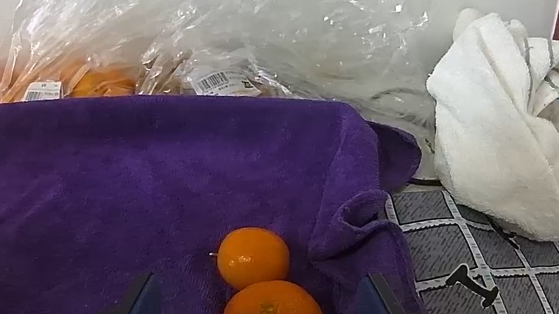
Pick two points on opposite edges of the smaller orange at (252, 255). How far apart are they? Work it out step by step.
Real size: about 3.3 cm
Endpoints: (216, 264), (287, 247)
Apparent size = sqrt((287 - 216)^2 + (264 - 247)^2) = 73 px
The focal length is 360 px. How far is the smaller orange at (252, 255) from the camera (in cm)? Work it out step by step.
Depth = focal length * real size / apparent size = 360 * 3.3 / 73 = 16.3 cm
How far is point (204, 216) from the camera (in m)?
0.207
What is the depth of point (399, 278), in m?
0.141
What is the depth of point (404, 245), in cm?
15.3
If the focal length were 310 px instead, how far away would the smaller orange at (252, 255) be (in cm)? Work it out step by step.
Depth = focal length * real size / apparent size = 310 * 3.3 / 73 = 14.0 cm
